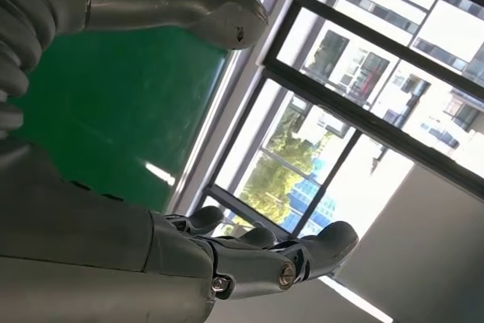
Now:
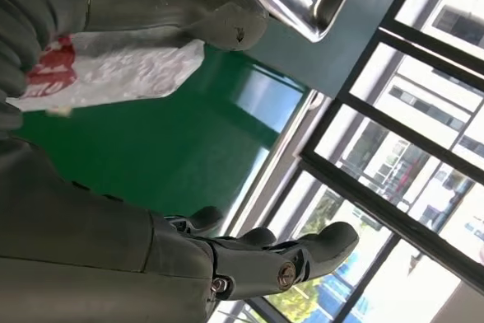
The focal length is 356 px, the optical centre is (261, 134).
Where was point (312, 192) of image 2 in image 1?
[277, 103]
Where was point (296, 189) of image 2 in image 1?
[261, 99]
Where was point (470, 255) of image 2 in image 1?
[425, 143]
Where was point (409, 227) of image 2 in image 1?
[372, 123]
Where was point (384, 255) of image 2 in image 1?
[346, 153]
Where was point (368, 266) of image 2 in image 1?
[332, 166]
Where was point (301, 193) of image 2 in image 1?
[266, 104]
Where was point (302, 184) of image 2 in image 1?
[267, 93]
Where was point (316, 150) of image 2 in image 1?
[279, 57]
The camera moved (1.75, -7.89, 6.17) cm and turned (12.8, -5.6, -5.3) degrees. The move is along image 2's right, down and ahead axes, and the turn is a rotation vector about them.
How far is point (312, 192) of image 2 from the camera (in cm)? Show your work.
Same point in image 1: (277, 103)
Lens distortion: small
With the camera's turn undone = (277, 103) rotated by (-12.8, 5.6, 5.3) degrees = (312, 186)
Parallax in y = 186 - 192 = -6 px, too small to triangulate
Estimated depth ~ 310.5 cm
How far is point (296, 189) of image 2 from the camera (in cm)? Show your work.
Same point in image 1: (261, 99)
Lens distortion: small
With the camera's turn undone = (261, 99) rotated by (-12.8, 5.6, 5.3) degrees = (296, 181)
Parallax in y = 181 - 189 = -8 px, too small to triangulate
Estimated depth ~ 316.2 cm
